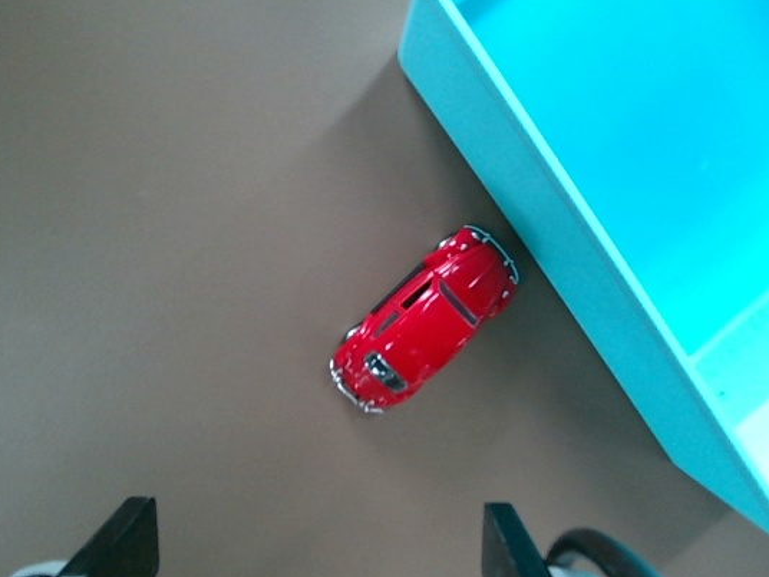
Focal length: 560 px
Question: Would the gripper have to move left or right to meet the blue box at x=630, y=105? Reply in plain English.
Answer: To grasp the blue box at x=630, y=105, the jaws have to slide right.

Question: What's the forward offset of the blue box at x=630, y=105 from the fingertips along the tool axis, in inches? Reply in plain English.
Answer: Looking down the gripper's axis, the fingertips are behind the blue box at x=630, y=105 by 6.1 in.

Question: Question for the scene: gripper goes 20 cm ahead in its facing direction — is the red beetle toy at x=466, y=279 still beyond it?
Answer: No

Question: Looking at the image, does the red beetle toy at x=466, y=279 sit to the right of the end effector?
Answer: Yes

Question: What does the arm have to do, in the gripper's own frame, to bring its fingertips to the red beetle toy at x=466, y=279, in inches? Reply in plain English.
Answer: Using the gripper's own axes, the move from the fingertips to the red beetle toy at x=466, y=279 is 2.5 in to the right, 2.4 in up and 4.5 in forward.

